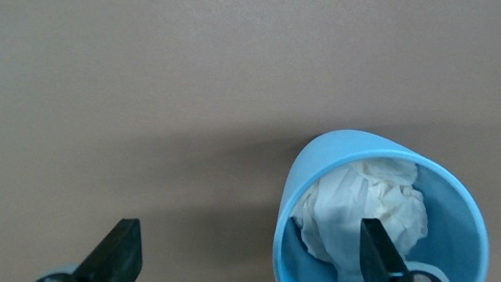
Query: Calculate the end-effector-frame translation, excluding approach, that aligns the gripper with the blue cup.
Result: Right 3.4 inches / down 0.2 inches.
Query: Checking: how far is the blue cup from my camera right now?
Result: 6.1 inches.
